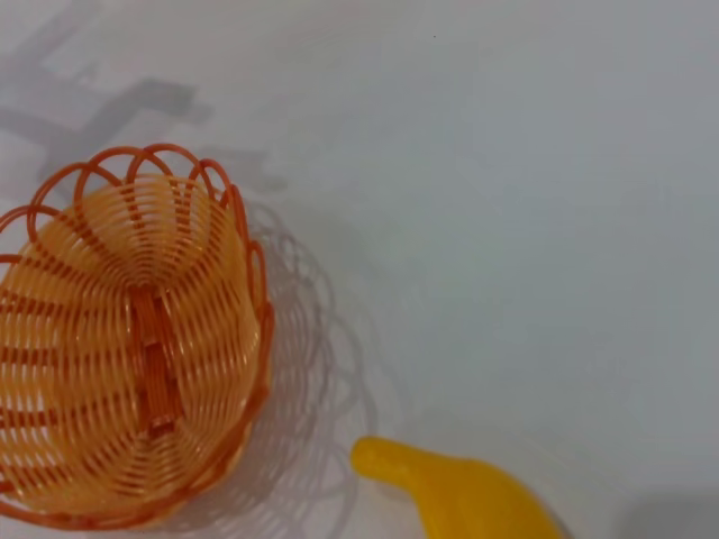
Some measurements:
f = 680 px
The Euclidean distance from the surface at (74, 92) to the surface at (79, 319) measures 0.220 m.
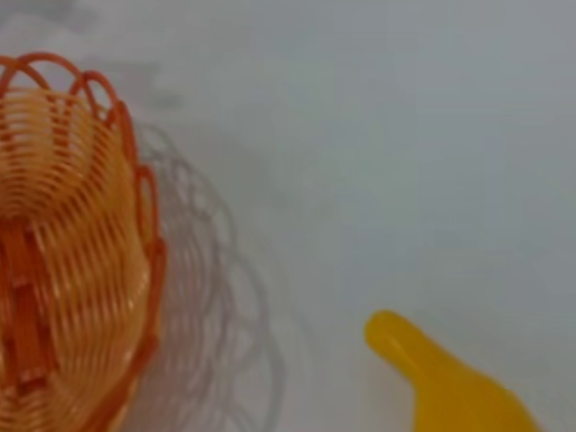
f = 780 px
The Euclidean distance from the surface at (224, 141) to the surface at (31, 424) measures 0.132 m.
